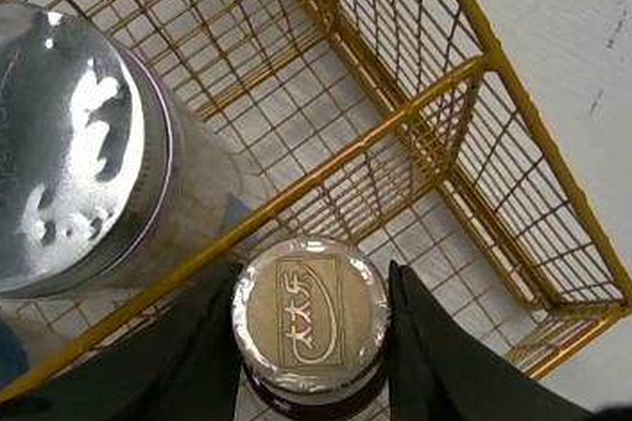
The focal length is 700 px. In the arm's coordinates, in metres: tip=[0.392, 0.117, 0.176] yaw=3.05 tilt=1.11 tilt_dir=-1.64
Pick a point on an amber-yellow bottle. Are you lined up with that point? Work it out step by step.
Amber-yellow bottle: pixel (310, 310)
Where the gripper would land if lowered straight down: (316, 281)
Offset right in the picture ≈ 0.002 m
Offset up in the picture ≈ -0.008 m
Picture right, in the arm's axes = (cos(yaw), sin(yaw)) = (cos(3.05), sin(3.05)) = (-0.996, 0.091)
Picture up, in the arm's axes = (-sin(yaw), cos(yaw)) = (-0.091, -0.996)
Move = offset right × picture right + offset up × picture up = 0.002 × (-0.996, 0.091) + (-0.008) × (-0.091, -0.996) = (-0.001, 0.008) m
New position = tip + move = (0.392, 0.117) + (-0.001, 0.008) = (0.391, 0.125) m
Distance to move = √((-0.001)² + 0.008²) = 0.008 m
Lined up (within 0.02 m)? 0.008 < 0.02, so yes
